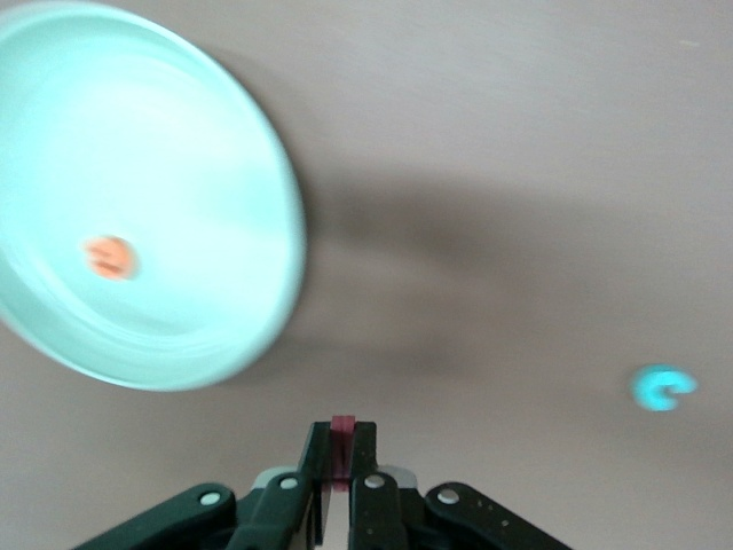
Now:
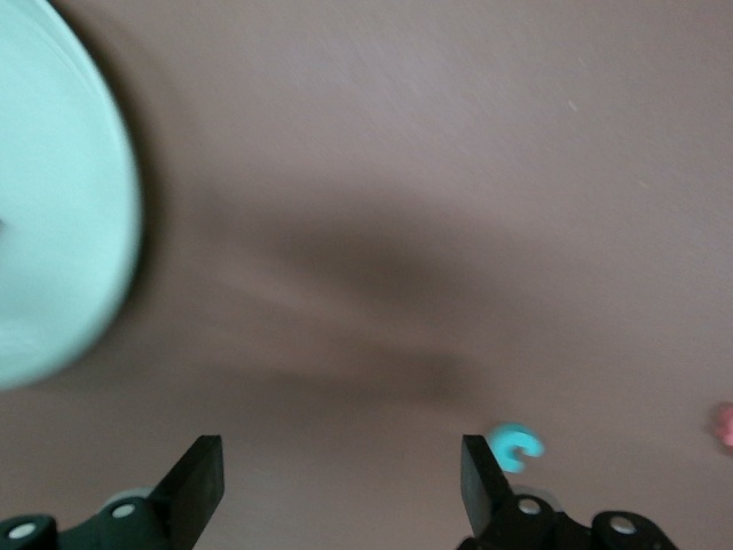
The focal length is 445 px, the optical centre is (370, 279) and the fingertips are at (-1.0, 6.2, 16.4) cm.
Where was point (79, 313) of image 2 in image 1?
[263, 311]
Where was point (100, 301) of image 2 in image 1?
[279, 299]
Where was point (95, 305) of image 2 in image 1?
[276, 303]
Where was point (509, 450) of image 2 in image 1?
[658, 391]
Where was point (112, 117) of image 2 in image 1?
[271, 141]
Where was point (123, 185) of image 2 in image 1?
[284, 197]
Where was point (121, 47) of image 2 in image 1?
[262, 78]
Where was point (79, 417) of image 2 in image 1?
[264, 405]
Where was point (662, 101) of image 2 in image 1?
out of view
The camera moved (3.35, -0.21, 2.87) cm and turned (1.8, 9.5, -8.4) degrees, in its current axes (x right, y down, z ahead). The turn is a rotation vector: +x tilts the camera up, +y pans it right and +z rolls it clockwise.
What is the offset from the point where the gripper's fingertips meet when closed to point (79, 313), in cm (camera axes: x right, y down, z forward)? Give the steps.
Same point in image 1: (263, 311)
Lens distortion: small
With the camera's turn undone = (263, 311) rotated by (-1.8, -9.5, 8.4) degrees = (176, 305)
Parallax in x = 176 - 79 = 97 px
Pixels from centre = 176 - 370 = -194 px
Depth = (focal length * move right - pixels from centre * move ahead) / parallax = (445 * 3.35 - (-194) * 2.87) / 97 = (1490.75 - (-556.78)) / 97 = 2047.53 / 97 = 21.1 cm
Right of the camera = (x - centre x) * depth / focal length = (79 - 370) * 21.1 / 445 = -13.8 cm
Down from the camera = (y - centre y) * depth / focal length = (313 - 279) * 21.1 / 445 = 1.6 cm
Offset = (right, down, depth) - fingertips = (-13.8, 1.6, 21.1) - (-1.0, 6.2, 16.4) = (-12.8, -4.6, 4.7) cm
Between the fingers? no
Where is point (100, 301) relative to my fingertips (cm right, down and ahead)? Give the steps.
Same point in image 1: (279, 299)
Lens distortion: small
With the camera's turn undone = (279, 299) rotated by (-1.8, -9.5, 8.4) degrees = (196, 295)
Parallax in x = 196 - 100 = 96 px
Pixels from centre = 196 - 370 = -174 px
Depth = (focal length * move right - pixels from centre * move ahead) / parallax = (445 * 3.35 - (-174) * 2.87) / 96 = (1490.75 - (-499.38)) / 96 = 1990.13 / 96 = 20.7 cm
Right of the camera = (x - centre x) * depth / focal length = (100 - 370) * 20.7 / 445 = -12.6 cm
Down from the camera = (y - centre y) * depth / focal length = (301 - 279) * 20.7 / 445 = 1.0 cm
Offset = (right, down, depth) - fingertips = (-12.6, 1.0, 20.7) - (-1.0, 6.2, 16.4) = (-11.6, -5.2, 4.3) cm
Between the fingers? no
